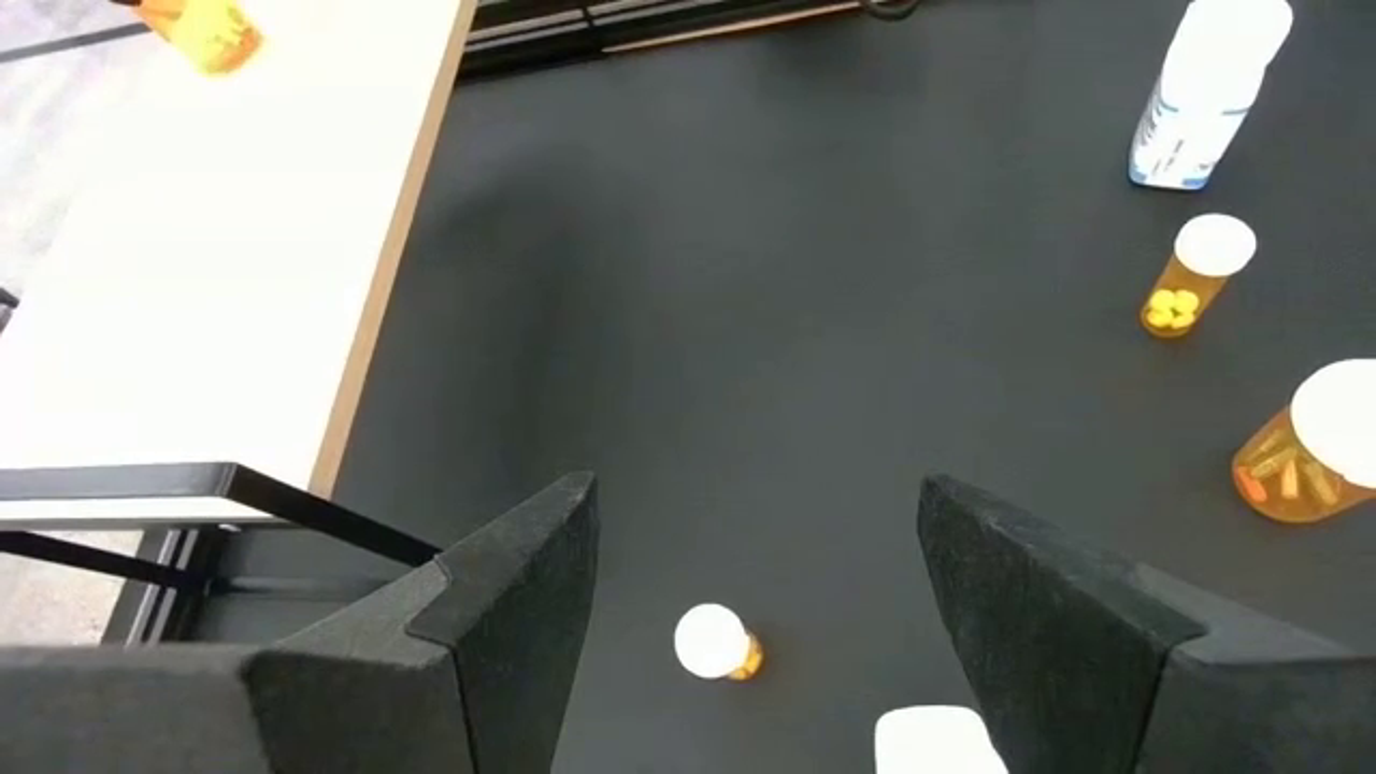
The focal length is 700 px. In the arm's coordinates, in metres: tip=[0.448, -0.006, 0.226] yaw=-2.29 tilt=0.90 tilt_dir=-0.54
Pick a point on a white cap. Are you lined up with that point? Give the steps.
White cap: pixel (1336, 396)
Spot straight below the gripper: (837, 698)
Error right in the image ≈ 0.188 m
Error up in the image ≈ 0.083 m
Image right, in the arm's axes = (cos(yaw), sin(yaw)) = (cos(-2.29), sin(-2.29)) = (-0.659, -0.752)
Image up, in the arm's axes = (-sin(yaw), cos(yaw)) = (0.752, -0.659)
Move = error right · image right + error up · image up = 0.188 · (-0.659, -0.752) + 0.083 · (0.752, -0.659) = (-0.061, -0.196) m
Target = tip + move = (0.448, -0.006) + (-0.061, -0.196) = (0.387, -0.202) m
Length of the move = √((-0.061)² + (-0.196)²) = 0.205 m
Lined up (within 0.02 m)? 0.205 ≥ 0.02, so no
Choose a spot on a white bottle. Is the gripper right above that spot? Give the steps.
White bottle: pixel (1230, 35)
Spot straight below the gripper: (837, 698)
Error right in the image ≈ 0.201 m
Error up in the image ≈ 0.246 m
Image right, in the arm's axes = (cos(yaw), sin(yaw)) = (cos(-2.29), sin(-2.29)) = (-0.659, -0.752)
Image up, in the arm's axes = (-sin(yaw), cos(yaw)) = (0.752, -0.659)
Move = error right · image right + error up · image up = 0.201 · (-0.659, -0.752) + 0.246 · (0.752, -0.659) = (0.053, -0.313) m
Target = tip + move = (0.448, -0.006) + (0.053, -0.313) = (0.501, -0.319) m
Length of the move = √(0.053² + (-0.313)²) = 0.317 m
Lined up (within 0.02 m)? 0.317 ≥ 0.02, so no
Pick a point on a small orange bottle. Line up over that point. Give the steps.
Small orange bottle: pixel (222, 41)
Spot straight below the gripper: (837, 698)
Error right in the image ≈ -0.268 m
Error up in the image ≈ 0.296 m
Image right, in the arm's axes = (cos(yaw), sin(yaw)) = (cos(-2.29), sin(-2.29)) = (-0.659, -0.752)
Image up, in the arm's axes = (-sin(yaw), cos(yaw)) = (0.752, -0.659)
Move = error right · image right + error up · image up = -0.268 · (-0.659, -0.752) + 0.296 · (0.752, -0.659) = (0.399, 0.006) m
Target = tip + move = (0.448, -0.006) + (0.399, 0.006) = (0.847, 0.000) m
Length of the move = √(0.399² + 0.006²) = 0.399 m
Lined up already (within 0.02 m)? 0.399 ≥ 0.02, so no
